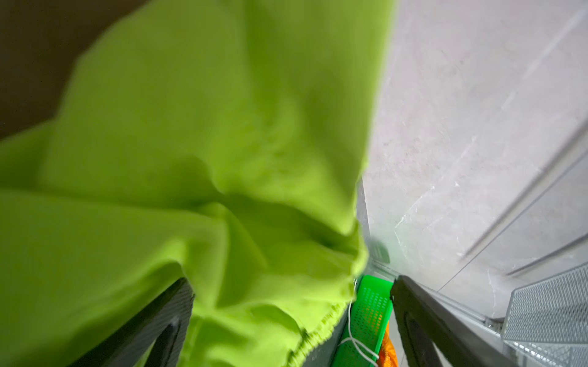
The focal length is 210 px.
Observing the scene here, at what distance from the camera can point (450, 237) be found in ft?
1.432

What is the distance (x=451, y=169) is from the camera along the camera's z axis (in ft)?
0.975

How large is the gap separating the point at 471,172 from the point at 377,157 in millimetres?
126

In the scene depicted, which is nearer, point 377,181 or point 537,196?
point 537,196

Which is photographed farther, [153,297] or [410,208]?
[410,208]

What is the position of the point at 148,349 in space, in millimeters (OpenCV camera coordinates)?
(-48, 54, 68)

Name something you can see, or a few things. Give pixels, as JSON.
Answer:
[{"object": "cloth", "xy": [190, 159]}]

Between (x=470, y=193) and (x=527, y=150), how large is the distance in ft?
0.339

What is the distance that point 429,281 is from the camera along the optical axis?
730 mm

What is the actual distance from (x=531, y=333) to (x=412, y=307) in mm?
454

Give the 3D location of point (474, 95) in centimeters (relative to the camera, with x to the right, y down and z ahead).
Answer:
(18.4, -7.5, 20.9)

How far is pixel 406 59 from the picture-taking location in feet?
0.702

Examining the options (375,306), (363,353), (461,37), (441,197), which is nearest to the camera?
(461,37)

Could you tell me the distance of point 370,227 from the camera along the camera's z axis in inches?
24.18

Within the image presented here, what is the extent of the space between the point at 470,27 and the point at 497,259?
1.472 feet

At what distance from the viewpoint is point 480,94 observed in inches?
8.07

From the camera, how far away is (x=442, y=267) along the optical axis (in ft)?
1.899

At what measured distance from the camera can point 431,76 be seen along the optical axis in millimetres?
215
